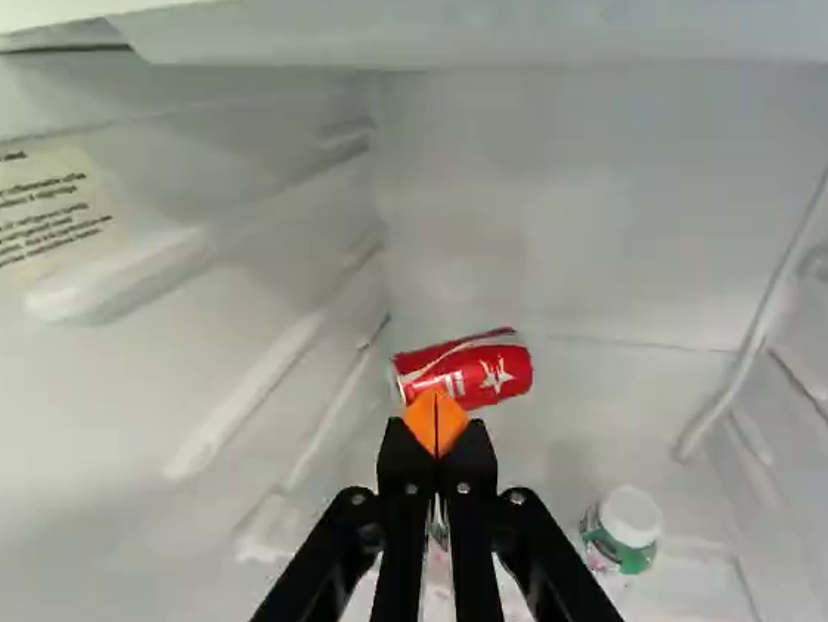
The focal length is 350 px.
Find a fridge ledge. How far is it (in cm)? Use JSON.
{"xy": [545, 24], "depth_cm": 7.1}
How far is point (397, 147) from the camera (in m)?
0.317
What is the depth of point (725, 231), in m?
0.296
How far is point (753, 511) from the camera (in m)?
0.326
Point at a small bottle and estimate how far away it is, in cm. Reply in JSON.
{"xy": [630, 526], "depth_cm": 24.7}
